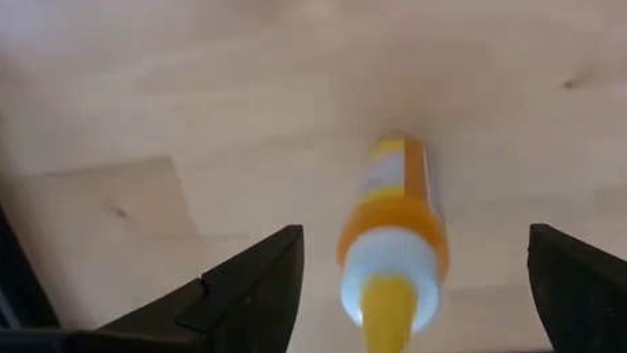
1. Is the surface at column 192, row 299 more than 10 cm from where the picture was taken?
No.
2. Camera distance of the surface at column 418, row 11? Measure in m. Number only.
0.177
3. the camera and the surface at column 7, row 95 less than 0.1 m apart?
No.
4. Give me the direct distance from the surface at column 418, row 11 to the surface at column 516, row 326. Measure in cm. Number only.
17.2
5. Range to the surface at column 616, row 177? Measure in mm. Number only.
185
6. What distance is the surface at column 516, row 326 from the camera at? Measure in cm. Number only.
22.6
